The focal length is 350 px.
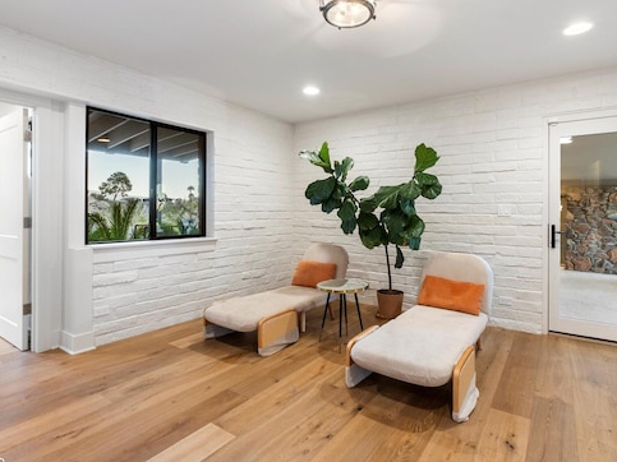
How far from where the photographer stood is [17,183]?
302cm

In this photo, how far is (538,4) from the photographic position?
204cm

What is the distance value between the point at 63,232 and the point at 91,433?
1.77 meters

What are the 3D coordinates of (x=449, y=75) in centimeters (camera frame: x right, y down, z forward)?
(134, -148, 319)

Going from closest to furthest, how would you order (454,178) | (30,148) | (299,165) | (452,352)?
(452,352), (30,148), (454,178), (299,165)

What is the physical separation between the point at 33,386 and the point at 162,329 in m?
1.19

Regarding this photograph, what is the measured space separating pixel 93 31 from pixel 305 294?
279 cm

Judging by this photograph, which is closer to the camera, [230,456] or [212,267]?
[230,456]

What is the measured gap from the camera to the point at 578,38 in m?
2.44

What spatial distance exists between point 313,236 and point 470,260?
2298 mm

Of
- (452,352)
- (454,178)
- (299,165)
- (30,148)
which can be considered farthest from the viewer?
(299,165)

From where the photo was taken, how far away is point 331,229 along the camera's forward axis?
186 inches

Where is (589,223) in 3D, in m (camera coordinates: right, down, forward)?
(2.61, -0.07, 3.12)

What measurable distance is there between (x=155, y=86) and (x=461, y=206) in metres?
3.37

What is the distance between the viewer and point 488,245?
356 cm

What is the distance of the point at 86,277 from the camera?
3.04m

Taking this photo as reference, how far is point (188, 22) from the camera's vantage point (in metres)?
2.38

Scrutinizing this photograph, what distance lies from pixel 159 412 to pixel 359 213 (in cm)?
246

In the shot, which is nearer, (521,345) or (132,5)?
(132,5)

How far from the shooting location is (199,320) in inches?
152

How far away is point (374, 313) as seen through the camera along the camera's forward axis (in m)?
4.11

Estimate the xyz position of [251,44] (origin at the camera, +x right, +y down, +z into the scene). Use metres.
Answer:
(-0.44, -1.46, 2.65)

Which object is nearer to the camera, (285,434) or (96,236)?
(285,434)
